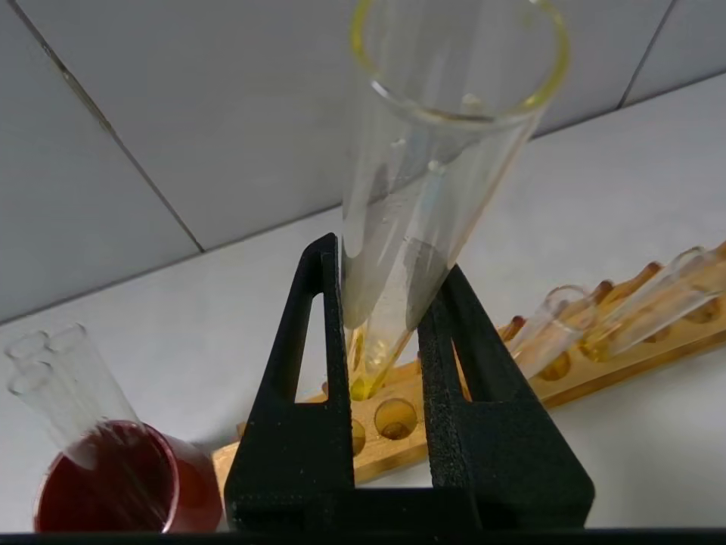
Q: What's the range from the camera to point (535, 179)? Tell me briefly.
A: In camera coordinates, point (535, 179) has a depth of 42.6cm.
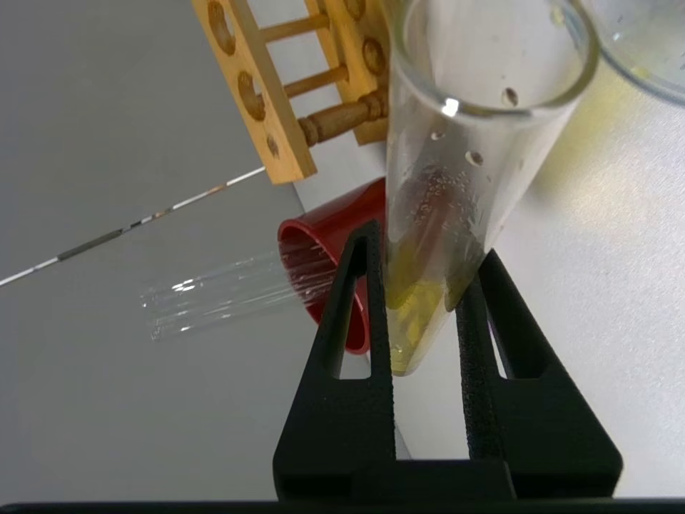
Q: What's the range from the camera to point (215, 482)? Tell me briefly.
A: In camera coordinates, point (215, 482) has a depth of 44.1cm.
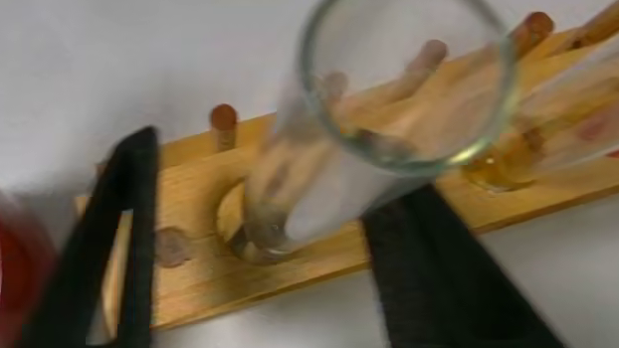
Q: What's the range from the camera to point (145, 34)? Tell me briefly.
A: In camera coordinates, point (145, 34) has a depth of 25.2cm.
